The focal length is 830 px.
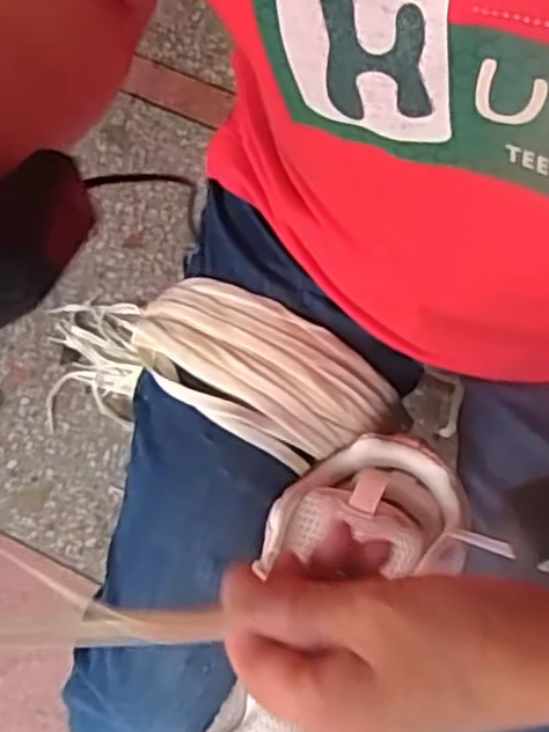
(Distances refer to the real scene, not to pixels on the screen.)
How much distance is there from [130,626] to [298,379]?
0.226 metres

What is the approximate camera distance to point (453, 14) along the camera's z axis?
0.233m

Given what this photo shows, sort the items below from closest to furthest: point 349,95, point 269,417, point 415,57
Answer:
point 415,57
point 349,95
point 269,417

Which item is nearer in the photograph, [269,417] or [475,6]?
[475,6]

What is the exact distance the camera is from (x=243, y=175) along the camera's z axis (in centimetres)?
49.9

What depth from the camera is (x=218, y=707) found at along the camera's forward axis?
501 mm

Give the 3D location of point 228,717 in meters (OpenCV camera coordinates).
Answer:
(-0.025, 0.201, 0.483)

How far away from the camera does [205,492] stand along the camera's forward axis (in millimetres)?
472

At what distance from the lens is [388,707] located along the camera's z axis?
0.253 metres

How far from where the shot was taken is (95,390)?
0.993 metres

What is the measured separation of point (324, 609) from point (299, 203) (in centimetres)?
21.6

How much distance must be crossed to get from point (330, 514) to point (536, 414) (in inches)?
5.15

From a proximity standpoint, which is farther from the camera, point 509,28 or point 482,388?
point 482,388

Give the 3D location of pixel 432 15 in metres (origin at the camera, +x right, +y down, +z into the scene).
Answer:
(0.046, -0.102, 0.237)

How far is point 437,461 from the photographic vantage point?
1.558ft

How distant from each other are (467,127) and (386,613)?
15.9 cm

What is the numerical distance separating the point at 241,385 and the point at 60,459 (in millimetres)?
555

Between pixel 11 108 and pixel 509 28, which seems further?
pixel 11 108

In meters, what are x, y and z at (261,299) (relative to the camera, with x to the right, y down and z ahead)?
(-0.007, -0.039, 0.491)

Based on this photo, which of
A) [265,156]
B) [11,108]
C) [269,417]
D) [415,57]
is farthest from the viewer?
[269,417]

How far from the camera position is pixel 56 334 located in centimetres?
102.1

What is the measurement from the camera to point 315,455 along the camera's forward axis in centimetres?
50.1

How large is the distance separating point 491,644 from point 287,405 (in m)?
0.244
